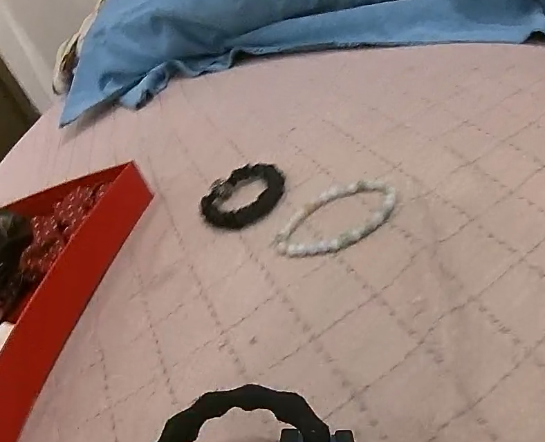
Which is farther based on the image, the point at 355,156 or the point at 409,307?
the point at 355,156

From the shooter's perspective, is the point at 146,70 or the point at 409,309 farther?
the point at 146,70

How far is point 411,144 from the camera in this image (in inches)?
10.26

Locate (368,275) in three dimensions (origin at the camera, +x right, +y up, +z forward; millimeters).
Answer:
(44, -25, 189)

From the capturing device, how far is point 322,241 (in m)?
0.220

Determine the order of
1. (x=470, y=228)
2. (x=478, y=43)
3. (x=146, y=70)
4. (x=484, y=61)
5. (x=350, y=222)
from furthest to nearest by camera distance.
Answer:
1. (x=146, y=70)
2. (x=478, y=43)
3. (x=484, y=61)
4. (x=350, y=222)
5. (x=470, y=228)

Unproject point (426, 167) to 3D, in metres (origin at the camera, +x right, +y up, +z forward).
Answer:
(0.088, 0.035, 0.238)

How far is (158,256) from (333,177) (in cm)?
11.9

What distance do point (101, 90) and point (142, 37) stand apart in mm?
115

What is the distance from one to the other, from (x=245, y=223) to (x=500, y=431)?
0.179 metres

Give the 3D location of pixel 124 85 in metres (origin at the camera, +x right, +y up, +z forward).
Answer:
(-0.216, 0.210, 0.582)

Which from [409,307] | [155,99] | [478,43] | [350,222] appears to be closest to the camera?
[409,307]

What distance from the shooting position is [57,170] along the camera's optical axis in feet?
1.682

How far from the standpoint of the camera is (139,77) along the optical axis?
0.615 metres

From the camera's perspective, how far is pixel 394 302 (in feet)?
0.565

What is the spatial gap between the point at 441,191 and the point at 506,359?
0.107m

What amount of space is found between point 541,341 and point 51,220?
12.71 inches

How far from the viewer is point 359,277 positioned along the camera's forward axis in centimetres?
19.1

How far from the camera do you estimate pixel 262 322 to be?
0.190m

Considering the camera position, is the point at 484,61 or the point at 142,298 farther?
the point at 484,61

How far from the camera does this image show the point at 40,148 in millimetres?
655

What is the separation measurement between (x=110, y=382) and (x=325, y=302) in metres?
0.116

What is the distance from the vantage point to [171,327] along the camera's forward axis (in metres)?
0.209
